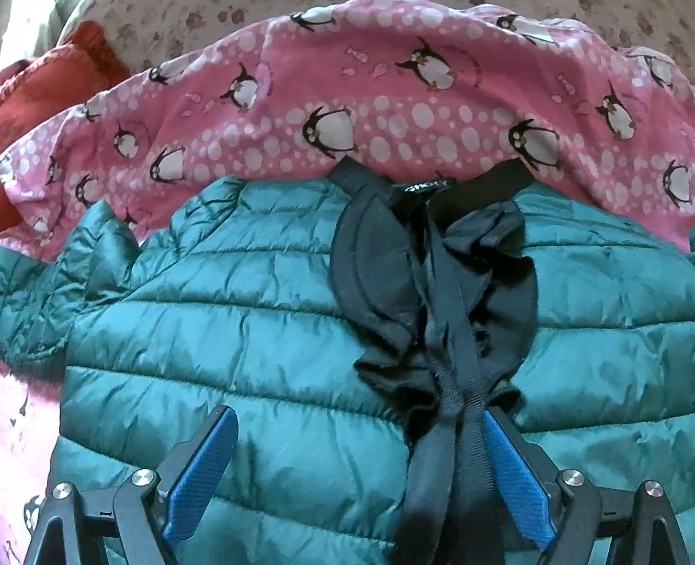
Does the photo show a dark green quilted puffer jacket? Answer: yes
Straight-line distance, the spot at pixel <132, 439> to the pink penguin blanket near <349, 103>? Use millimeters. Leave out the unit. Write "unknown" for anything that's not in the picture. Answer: 303
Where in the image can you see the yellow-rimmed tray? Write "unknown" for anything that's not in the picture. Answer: unknown
